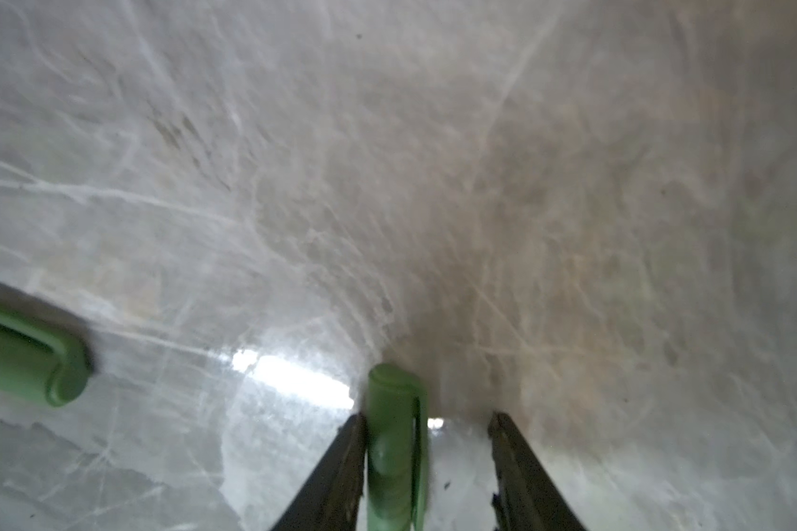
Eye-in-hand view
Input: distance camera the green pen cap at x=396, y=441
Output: 9 cm.
